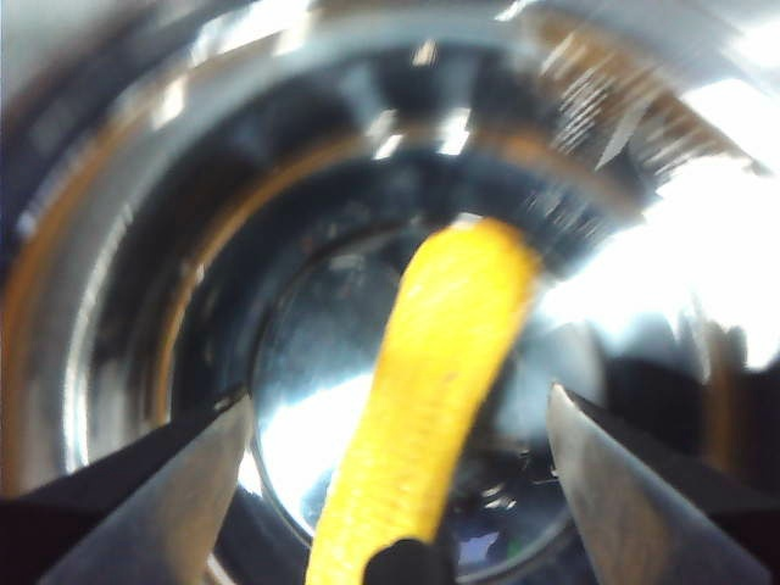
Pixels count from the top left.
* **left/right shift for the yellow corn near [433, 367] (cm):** right 1
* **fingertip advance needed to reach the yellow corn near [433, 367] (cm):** 2
